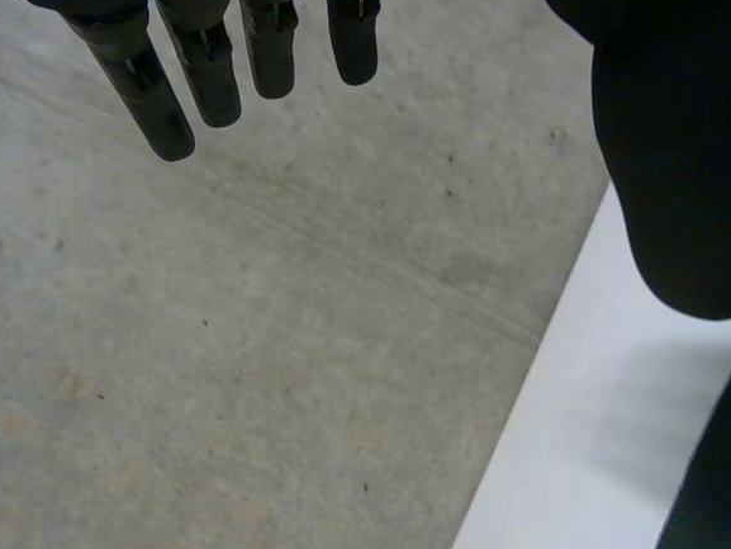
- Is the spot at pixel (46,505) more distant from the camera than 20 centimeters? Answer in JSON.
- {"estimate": true}
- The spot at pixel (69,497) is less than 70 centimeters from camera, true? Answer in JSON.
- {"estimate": true}
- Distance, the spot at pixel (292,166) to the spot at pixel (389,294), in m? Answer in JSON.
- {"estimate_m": 0.171}
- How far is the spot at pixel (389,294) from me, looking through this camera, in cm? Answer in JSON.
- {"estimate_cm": 51.7}
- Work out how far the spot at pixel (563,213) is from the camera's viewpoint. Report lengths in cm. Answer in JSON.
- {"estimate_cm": 53.6}
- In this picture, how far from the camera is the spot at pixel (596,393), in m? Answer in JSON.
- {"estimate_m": 0.352}
